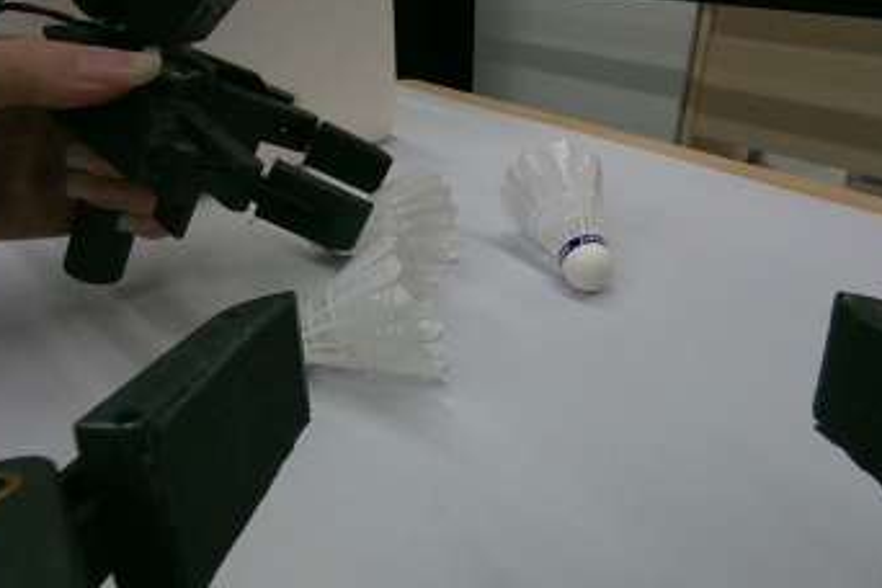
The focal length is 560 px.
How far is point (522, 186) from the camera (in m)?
0.30
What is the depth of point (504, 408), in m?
0.22
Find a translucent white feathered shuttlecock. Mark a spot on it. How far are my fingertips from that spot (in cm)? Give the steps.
Where the fingertips would meet: at (554, 310), depth ≈ 11.2 cm
Translucent white feathered shuttlecock: at (372, 326), depth ≈ 21.1 cm
Forward = object depth - fingertip depth = 21.1 - 11.2 = 9.9 cm
Right of the fingertips ≈ -6.0 cm
Down from the fingertips ≈ 1.2 cm
Distance = √(forward² + right² + down²) = √(9.9² + (-6.0)² + 1.2²) = 11.6 cm
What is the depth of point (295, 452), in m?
0.20
